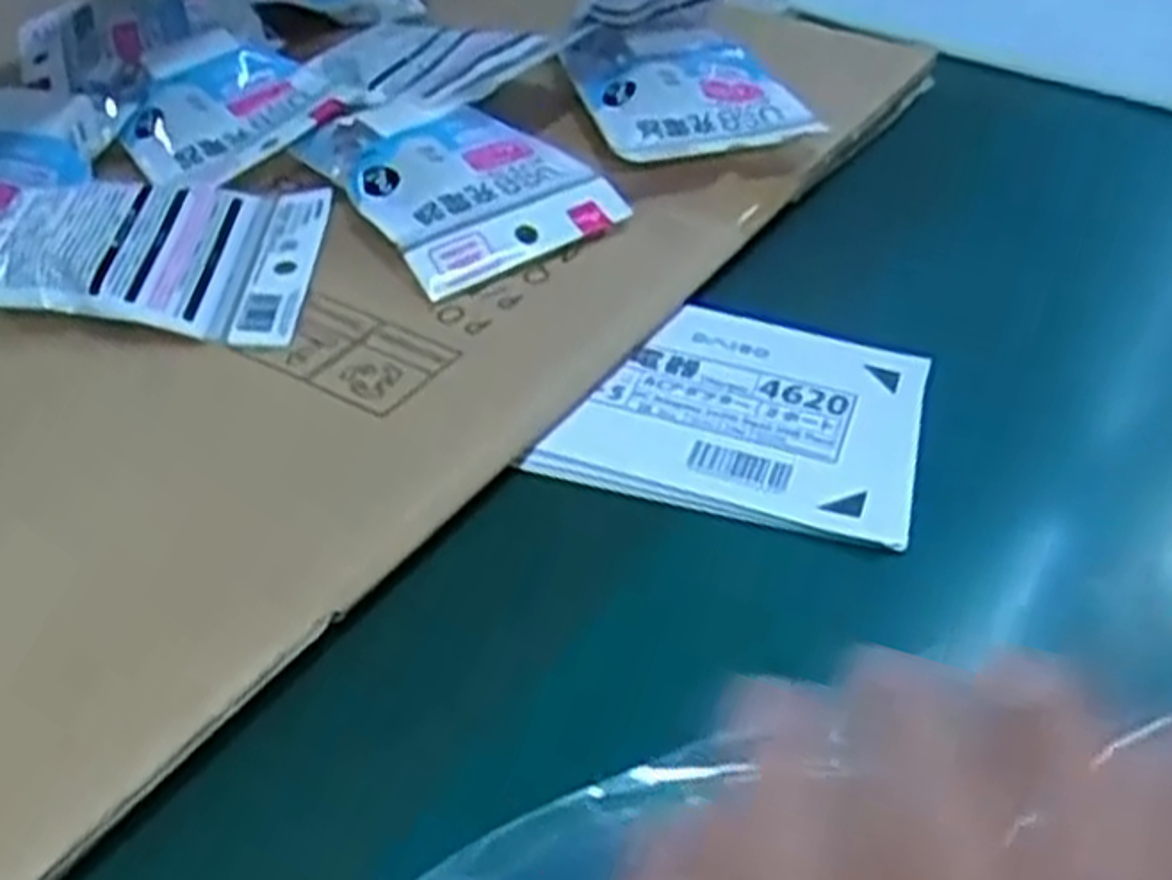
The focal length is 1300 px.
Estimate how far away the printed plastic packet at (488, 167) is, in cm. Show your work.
Edge pixels: (403, 259), (602, 174)
Real size ≈ 9.3 cm
Size in the image = √((602 - 403)² + (259 - 174)²) = 216 px
Distance = focal length · real size / size in the image = 1300 · 9.3 / 216 = 56.0 cm
